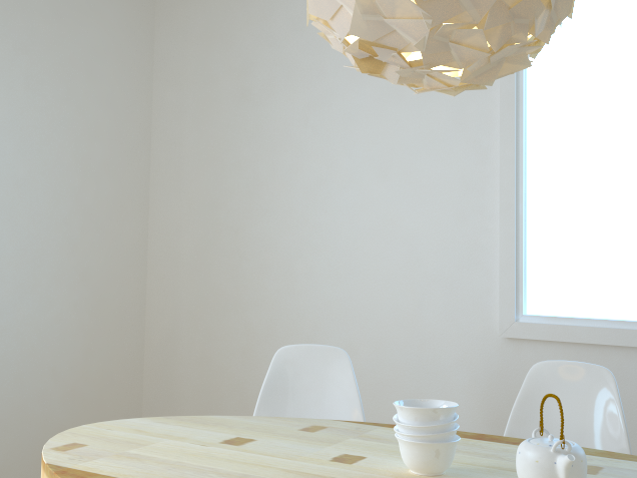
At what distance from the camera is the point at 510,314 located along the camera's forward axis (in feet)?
11.7

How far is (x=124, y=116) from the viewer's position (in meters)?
4.40

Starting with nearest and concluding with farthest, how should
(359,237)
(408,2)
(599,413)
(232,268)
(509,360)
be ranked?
(408,2) → (599,413) → (509,360) → (359,237) → (232,268)

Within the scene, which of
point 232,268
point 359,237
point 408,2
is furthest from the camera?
point 232,268

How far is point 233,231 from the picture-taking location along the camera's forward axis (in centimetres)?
431

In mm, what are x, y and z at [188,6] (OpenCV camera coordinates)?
(-668, -1196, 4479)

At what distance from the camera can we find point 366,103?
3.96m

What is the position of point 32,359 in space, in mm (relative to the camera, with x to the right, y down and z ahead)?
(-1265, 530, 3919)

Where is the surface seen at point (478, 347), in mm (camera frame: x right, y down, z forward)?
(653, 440, 3692)

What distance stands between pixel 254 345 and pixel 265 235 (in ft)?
1.70

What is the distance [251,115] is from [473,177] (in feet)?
3.84

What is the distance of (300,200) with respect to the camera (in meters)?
4.12

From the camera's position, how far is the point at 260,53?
4249 millimetres

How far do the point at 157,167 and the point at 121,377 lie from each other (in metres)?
1.07

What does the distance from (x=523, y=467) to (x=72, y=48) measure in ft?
9.86

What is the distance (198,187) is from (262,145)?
0.43 m

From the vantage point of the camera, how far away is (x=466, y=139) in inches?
147

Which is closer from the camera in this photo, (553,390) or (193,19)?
(553,390)

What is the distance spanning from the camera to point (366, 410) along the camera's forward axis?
3941 millimetres

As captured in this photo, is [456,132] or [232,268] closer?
[456,132]

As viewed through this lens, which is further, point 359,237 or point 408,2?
point 359,237

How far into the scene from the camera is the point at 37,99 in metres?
3.90

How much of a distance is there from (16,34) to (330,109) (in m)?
1.43
